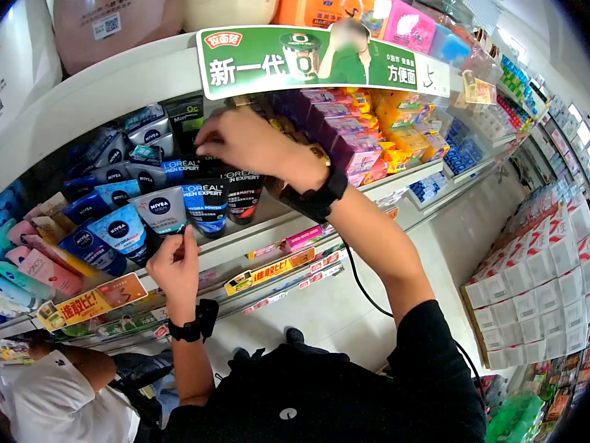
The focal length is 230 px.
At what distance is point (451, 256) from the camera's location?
1.753 meters

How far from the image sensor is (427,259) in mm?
1615

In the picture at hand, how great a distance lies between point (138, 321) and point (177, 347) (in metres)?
0.368

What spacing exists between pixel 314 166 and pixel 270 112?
1.092 ft

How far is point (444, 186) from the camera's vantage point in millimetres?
1624

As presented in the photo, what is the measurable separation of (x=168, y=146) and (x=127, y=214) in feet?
0.442

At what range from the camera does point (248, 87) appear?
0.119 meters

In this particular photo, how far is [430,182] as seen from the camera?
1.512 metres

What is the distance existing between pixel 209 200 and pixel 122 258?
190 mm

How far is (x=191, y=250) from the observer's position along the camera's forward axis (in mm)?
294

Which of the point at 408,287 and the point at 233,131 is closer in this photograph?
the point at 233,131

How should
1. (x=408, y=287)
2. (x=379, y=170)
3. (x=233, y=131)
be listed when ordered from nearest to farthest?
(x=233, y=131), (x=408, y=287), (x=379, y=170)

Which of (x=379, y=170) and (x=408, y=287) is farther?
(x=379, y=170)

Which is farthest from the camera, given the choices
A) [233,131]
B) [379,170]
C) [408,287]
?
[379,170]

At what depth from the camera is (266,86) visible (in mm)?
124

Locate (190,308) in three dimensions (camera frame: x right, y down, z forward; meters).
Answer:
(-0.156, 0.132, 0.298)

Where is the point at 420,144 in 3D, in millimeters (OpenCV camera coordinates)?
(349, -210, 532)

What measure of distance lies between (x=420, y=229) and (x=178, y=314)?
221.5cm

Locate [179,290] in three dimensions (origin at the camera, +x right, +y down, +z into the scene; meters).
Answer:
(-0.160, 0.097, 0.275)

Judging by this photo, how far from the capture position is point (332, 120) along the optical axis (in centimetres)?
37.1

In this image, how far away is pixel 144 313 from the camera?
1.708 feet

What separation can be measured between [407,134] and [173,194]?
57.9 centimetres
